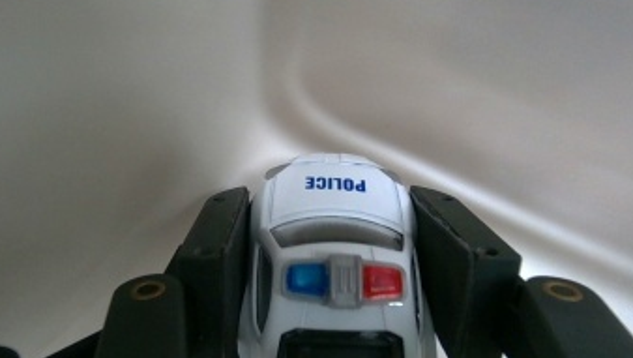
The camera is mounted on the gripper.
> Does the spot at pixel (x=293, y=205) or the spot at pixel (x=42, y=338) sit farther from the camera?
The spot at pixel (x=42, y=338) is more distant.
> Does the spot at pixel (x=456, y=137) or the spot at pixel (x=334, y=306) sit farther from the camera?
The spot at pixel (x=456, y=137) is more distant.
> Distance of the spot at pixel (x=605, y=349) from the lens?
About 56mm.
